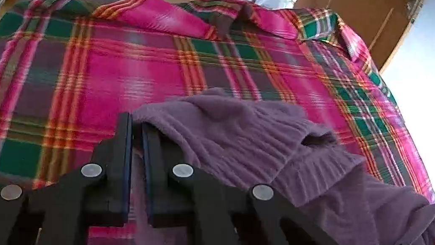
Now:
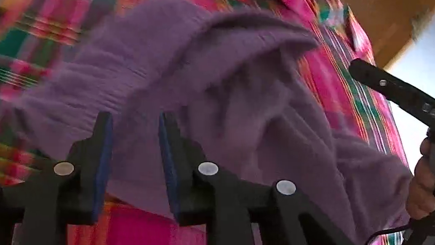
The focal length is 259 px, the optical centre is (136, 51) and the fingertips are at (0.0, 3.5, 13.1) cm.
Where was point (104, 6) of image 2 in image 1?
[40, 86]
